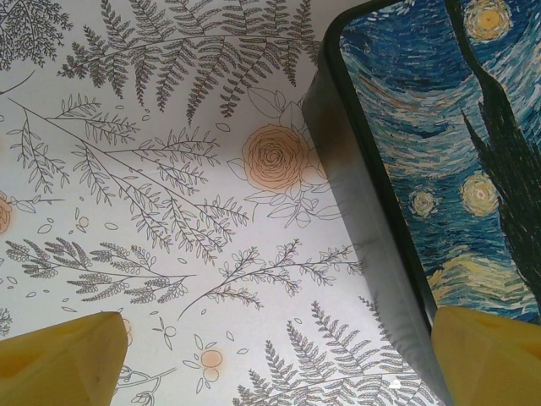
Prompt: Find the distance between the box @ (423, 127) and pixel (78, 245). Measure in millimeters.
Response: around 197 mm

Prompt: Does the box @ (423, 127) lie beyond 270 mm of the camera? Write 1 for yes and 0 for no.
Response: 0

Prompt: Ranking pixel (349, 26) and pixel (110, 25) by distance from the camera, which comes out farther?
Response: pixel (110, 25)

Prompt: What's the camera's distance to pixel (78, 245) in millimeters?
Response: around 198 mm

Prompt: Work out which of pixel (491, 160) and pixel (291, 24) is closer to the camera.
Response: pixel (491, 160)

